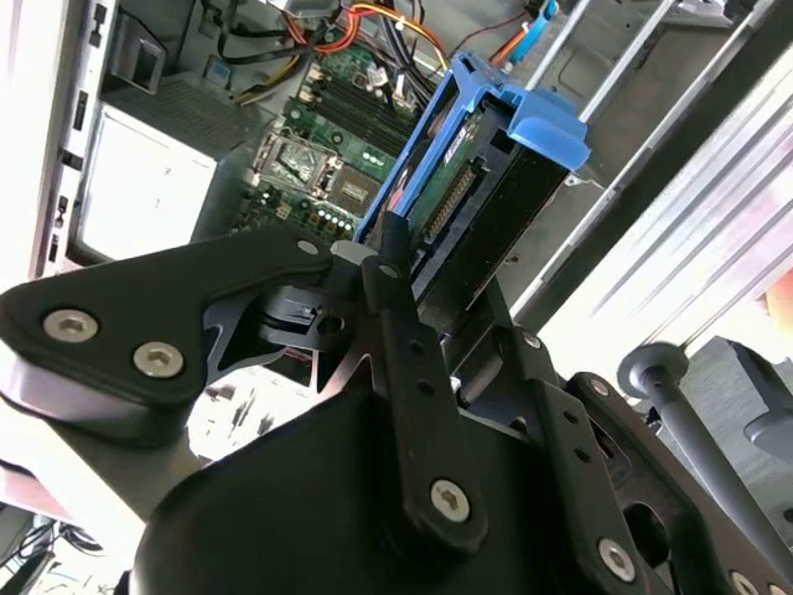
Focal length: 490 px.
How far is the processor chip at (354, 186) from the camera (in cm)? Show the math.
True size ≈ 3.9 cm
Edges: (344, 208), (362, 173)
Apparent size = √((362 - 344)² + (208 - 173)²) = 39 px
Depth = focal length · true size / apparent size = 490 · 3.9 / 39 = 49.0 cm
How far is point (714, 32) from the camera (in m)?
0.313
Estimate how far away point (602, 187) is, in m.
0.321
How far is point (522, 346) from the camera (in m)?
0.118
